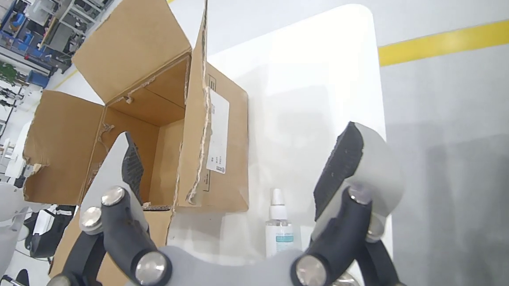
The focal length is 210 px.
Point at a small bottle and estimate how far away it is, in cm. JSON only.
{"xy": [278, 228], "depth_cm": 29.4}
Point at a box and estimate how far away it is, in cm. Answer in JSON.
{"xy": [160, 90], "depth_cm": 43.7}
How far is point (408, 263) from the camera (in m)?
0.633
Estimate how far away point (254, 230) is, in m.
0.351
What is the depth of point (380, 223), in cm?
7.6
